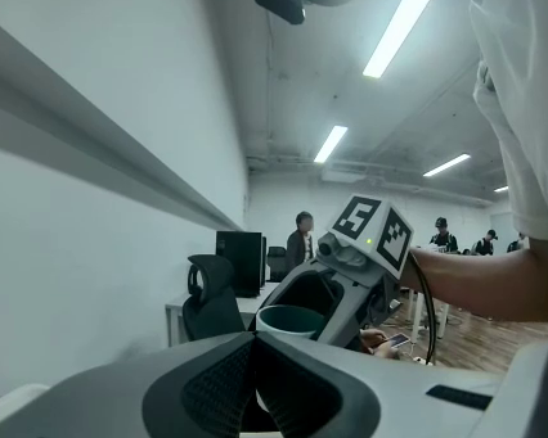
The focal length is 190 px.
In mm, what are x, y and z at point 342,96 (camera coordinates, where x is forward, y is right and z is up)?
(2790, 1113, 1950)

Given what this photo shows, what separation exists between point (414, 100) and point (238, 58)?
2.813m

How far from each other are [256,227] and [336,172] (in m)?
2.363

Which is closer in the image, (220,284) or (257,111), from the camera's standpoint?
(220,284)

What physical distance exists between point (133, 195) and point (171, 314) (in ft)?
2.471

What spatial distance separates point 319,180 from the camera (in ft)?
16.477

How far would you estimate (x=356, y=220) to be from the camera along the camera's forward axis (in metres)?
0.210

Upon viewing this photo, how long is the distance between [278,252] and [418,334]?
7.381 feet

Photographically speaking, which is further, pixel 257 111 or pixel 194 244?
pixel 257 111

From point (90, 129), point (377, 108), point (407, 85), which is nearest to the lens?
point (90, 129)

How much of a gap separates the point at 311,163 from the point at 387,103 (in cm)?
225.2

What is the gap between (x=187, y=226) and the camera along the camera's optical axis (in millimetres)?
1442

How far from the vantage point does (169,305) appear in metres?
1.023

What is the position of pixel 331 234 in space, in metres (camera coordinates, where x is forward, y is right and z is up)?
(0.234, 0.070, -0.018)

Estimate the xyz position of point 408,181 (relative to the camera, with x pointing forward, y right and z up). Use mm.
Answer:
(4697, 3598, 1029)

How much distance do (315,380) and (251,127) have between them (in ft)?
12.753

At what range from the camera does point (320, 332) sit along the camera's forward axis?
0.174 m

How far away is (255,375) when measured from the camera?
0.089 m

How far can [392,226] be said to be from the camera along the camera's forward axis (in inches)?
7.45

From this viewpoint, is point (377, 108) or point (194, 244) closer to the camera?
point (194, 244)

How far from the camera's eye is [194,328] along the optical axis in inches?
19.14

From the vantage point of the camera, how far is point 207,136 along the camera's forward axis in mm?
1498

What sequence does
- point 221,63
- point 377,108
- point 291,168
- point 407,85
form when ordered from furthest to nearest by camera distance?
point 291,168
point 377,108
point 407,85
point 221,63
